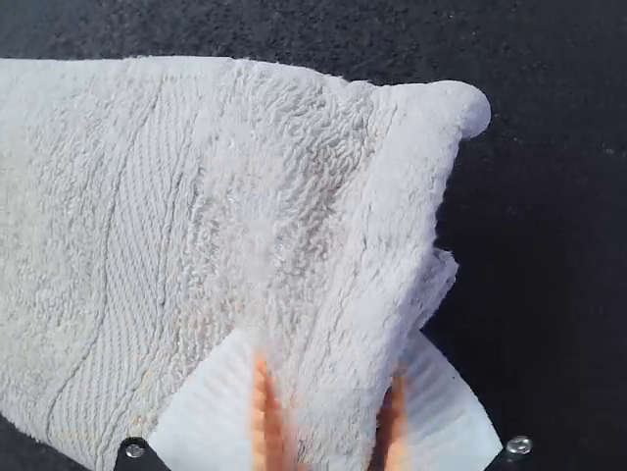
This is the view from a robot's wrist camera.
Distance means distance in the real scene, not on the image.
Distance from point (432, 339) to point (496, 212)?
About 3.2 cm.
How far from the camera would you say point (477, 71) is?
About 12.6 cm.
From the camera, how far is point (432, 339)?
About 11.6 cm.
